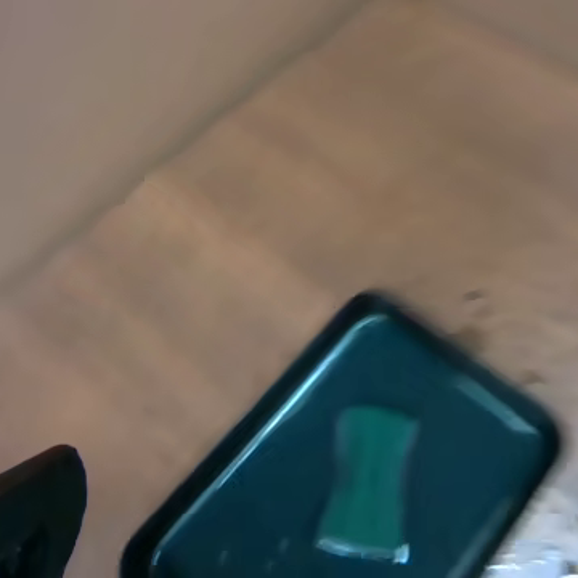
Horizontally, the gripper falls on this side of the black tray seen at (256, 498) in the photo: right
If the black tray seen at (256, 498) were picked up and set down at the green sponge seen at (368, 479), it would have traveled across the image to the right.
